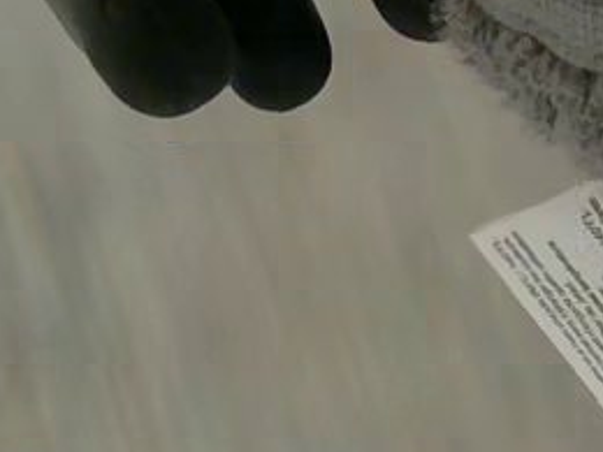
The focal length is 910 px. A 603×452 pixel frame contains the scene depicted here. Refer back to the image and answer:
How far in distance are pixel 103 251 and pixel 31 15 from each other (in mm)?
148

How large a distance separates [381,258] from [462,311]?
0.055m

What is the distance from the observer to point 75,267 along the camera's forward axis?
564mm

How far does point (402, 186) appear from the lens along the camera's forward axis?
0.526 meters

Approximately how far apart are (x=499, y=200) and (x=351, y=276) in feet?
0.315

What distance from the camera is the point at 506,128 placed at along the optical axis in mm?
514

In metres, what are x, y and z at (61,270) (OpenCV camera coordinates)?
(-0.138, 0.024, 0.565)

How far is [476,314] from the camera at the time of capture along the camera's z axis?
52.1 centimetres

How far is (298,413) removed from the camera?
0.542 metres

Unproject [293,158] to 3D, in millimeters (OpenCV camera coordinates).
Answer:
(-4, -40, 538)

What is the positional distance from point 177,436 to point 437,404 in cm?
15.1

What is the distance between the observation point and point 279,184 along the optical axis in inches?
21.25

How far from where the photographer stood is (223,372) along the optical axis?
1.802 feet

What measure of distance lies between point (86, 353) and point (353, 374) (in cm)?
15.7

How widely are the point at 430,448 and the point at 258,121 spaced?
21.1cm

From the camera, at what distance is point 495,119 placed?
0.515 meters

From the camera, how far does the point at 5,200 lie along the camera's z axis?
0.569 m

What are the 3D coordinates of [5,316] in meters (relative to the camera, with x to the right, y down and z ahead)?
(-0.170, 0.051, 0.571)
